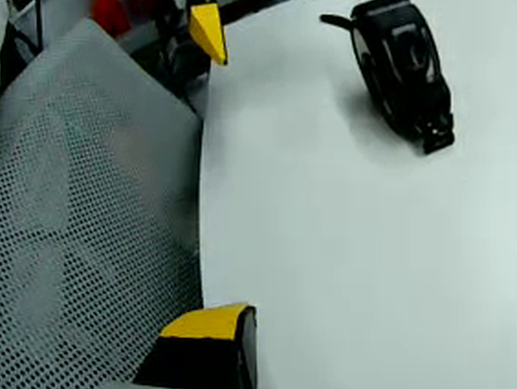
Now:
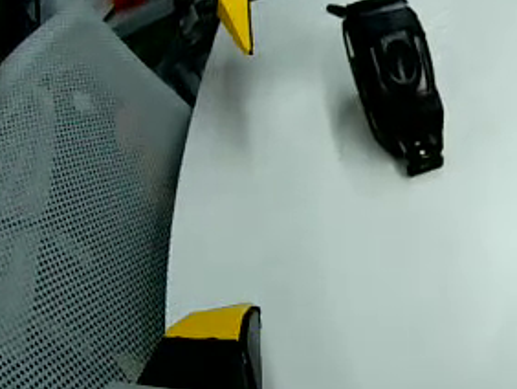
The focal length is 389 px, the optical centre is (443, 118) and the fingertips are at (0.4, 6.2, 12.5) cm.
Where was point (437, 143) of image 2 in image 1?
[447, 123]
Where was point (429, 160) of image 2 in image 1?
[443, 137]
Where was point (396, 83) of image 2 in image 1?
[409, 69]
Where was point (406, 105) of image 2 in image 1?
[417, 90]
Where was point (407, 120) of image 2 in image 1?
[419, 104]
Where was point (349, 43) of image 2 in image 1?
[359, 39]
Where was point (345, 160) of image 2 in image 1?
[362, 146]
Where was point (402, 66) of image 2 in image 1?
[414, 54]
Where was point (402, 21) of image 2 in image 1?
[408, 15]
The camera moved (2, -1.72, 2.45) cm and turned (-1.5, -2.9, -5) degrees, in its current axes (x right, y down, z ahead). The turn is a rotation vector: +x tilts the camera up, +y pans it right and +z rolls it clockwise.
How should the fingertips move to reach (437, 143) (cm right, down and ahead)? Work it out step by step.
Same point in image 1: (447, 123)
Lens distortion: small
Without the rotation = (447, 123) rotated by (1.5, 2.9, 5) degrees = (467, 114)
Parallax in x = 467 - 437 = 30 px
Pixels from centre = 467 - 443 = 24 px
Depth = (focal length · move right - pixels from centre · move ahead) / parallax = (389 · 2 - 24 · 2.45) / 30 = (778 - 58.8) / 30 = 719.2 / 30 = 24.0 cm
Right of the camera = (x - centre x) · depth / focal length = (437 - 443) · 24.0 / 389 = -0.4 cm
Down from the camera = (y - centre y) · depth / focal length = (143 - 118) · 24.0 / 389 = 1.5 cm
From the fingertips = (right, down, depth) - fingertips = (-0.4, 1.5, 24.0) - (0.4, 6.2, 12.5) = (-0.8, -4.7, 11.5) cm
Between the fingers? no
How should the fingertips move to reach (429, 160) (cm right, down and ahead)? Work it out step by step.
Same point in image 1: (443, 137)
Lens distortion: small
Without the rotation = (443, 137) rotated by (1.5, 2.9, 5) degrees = (461, 128)
Parallax in x = 461 - 429 = 32 px
Pixels from centre = 461 - 443 = 18 px
Depth = (focal length · move right - pixels from centre · move ahead) / parallax = (389 · 2 - 18 · 2.45) / 32 = (778 - 44.1) / 32 = 733.9 / 32 = 22.9 cm
Right of the camera = (x - centre x) · depth / focal length = (429 - 443) · 22.9 / 389 = -0.8 cm
Down from the camera = (y - centre y) · depth / focal length = (160 - 118) · 22.9 / 389 = 2.5 cm
From the fingertips = (right, down, depth) - fingertips = (-0.8, 2.5, 22.9) - (0.4, 6.2, 12.5) = (-1.2, -3.7, 10.4) cm
Between the fingers? no
